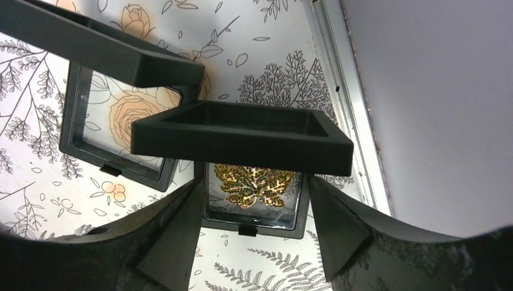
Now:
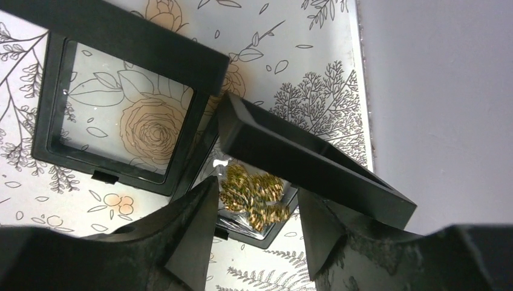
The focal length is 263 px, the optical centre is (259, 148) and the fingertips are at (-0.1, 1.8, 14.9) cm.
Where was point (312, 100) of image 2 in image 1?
[276, 92]
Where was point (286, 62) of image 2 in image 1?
[245, 55]
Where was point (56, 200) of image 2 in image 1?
[67, 185]
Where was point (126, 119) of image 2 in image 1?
[113, 114]
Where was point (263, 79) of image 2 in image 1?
[225, 73]
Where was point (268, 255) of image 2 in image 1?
[253, 254]
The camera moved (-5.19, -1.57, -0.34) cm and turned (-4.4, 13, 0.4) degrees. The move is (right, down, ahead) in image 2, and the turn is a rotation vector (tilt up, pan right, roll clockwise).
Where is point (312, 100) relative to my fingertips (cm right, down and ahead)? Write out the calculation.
Match in image 1: (276, 92)
Lens distortion: small
With the camera's turn undone = (276, 92) rotated by (4.4, -13, -0.4) degrees = (215, 70)
Disparity in x = 215 - 312 = -97 px
Pixels from centre = 215 - 259 = -44 px
Depth = (focal length * move right - pixels from centre * move ahead) / disparity = (263 * (-5.19) - (-44) * (-0.34)) / (-97) = (-1364.97 - 14.96) / (-97) = -1379.93 / (-97) = 14.2 cm
Right of the camera = (x - centre x) * depth / focal length = (312 - 259) * 14.2 / 263 = 2.9 cm
Down from the camera = (y - centre y) * depth / focal length = (100 - 148) * 14.2 / 263 = -2.6 cm
From the fingertips = (right, down, depth) - fingertips = (2.9, -2.6, 14.2) - (-0.1, 1.8, 14.9) = (3.0, -4.4, -0.7) cm
Between the fingers? no
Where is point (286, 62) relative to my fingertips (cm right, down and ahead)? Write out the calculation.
Match in image 1: (245, 55)
Lens distortion: small
With the camera's turn undone = (245, 55) rotated by (4.4, -13, -0.4) degrees = (181, 28)
Disparity in x = 181 - 286 = -105 px
Pixels from centre = 181 - 259 = -78 px
Depth = (focal length * move right - pixels from centre * move ahead) / disparity = (263 * (-5.19) - (-78) * (-0.34)) / (-105) = (-1364.97 - 26.52) / (-105) = -1391.49 / (-105) = 13.3 cm
Right of the camera = (x - centre x) * depth / focal length = (286 - 259) * 13.3 / 263 = 1.4 cm
Down from the camera = (y - centre y) * depth / focal length = (62 - 148) * 13.3 / 263 = -4.3 cm
From the fingertips = (right, down, depth) - fingertips = (1.4, -4.3, 13.3) - (-0.1, 1.8, 14.9) = (1.5, -6.1, -1.6) cm
Between the fingers? no
